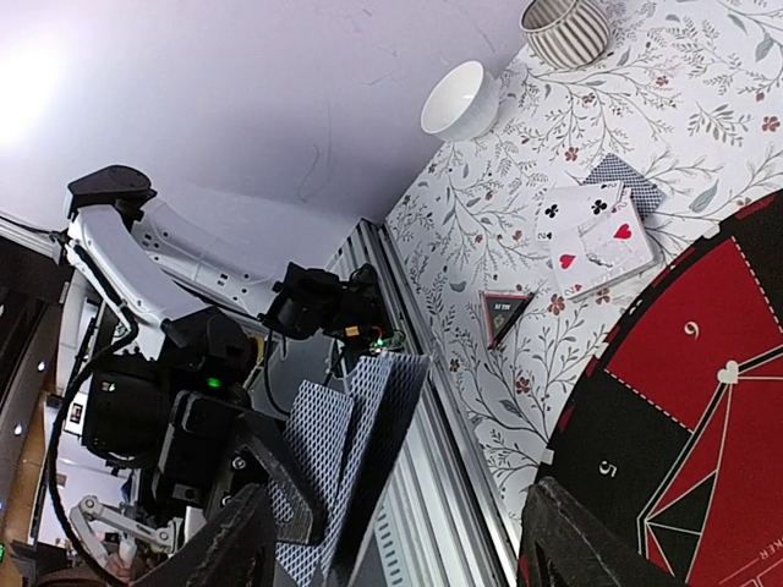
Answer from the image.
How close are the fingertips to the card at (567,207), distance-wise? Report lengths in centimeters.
34.1 centimeters away.
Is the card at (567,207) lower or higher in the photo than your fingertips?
The card at (567,207) is higher in the photo.
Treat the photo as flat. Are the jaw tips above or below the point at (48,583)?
In the photo, the jaw tips are above the point at (48,583).
